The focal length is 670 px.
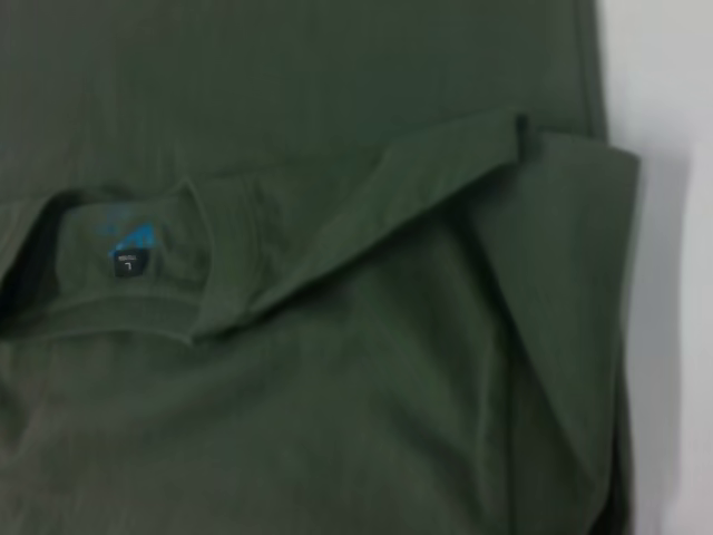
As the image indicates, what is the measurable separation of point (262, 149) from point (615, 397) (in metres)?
0.198

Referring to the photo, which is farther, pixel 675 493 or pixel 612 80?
pixel 612 80

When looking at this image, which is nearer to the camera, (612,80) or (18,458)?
(612,80)

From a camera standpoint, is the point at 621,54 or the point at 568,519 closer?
the point at 568,519

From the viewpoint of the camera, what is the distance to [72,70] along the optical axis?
16.75 inches

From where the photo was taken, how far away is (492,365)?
0.795 ft

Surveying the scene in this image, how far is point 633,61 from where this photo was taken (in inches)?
10.23

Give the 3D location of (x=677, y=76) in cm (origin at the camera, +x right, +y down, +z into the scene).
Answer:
(11.5, -7.1, 25.0)

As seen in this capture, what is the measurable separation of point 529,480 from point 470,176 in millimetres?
113

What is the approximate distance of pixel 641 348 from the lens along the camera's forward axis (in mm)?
225

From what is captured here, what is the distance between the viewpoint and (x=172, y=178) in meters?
0.354

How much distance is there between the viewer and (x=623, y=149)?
0.250 m

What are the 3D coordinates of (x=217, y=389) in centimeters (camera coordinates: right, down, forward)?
(-6.4, 5.2, 29.7)

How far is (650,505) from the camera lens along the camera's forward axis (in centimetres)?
21.0

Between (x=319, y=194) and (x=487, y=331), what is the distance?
105 mm

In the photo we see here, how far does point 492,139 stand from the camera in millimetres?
263

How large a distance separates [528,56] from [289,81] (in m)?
0.121

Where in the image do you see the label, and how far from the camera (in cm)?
[128, 252], 35.1 cm
